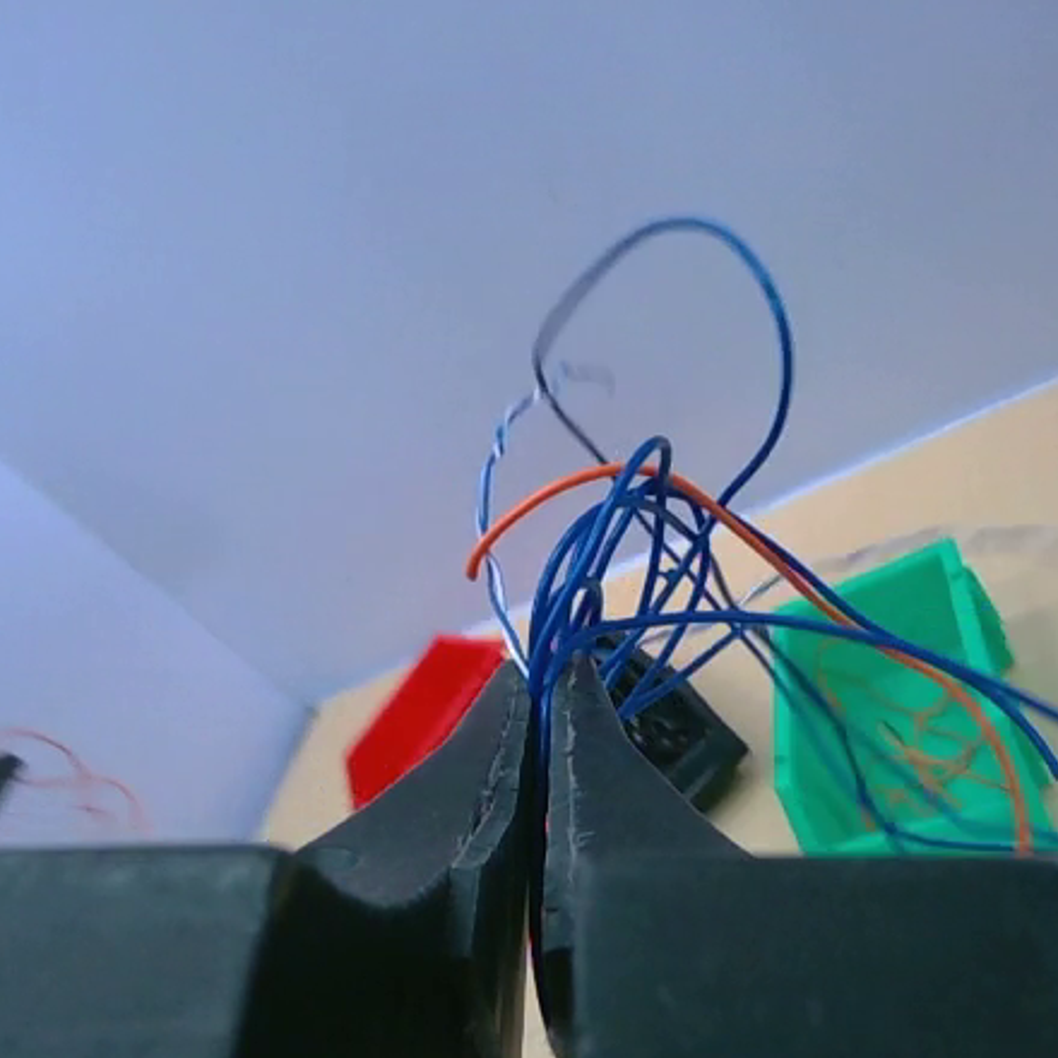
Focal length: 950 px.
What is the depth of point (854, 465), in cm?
79.7
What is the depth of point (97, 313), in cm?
85.3
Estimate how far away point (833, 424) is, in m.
0.78
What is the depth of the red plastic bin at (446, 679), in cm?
82.3
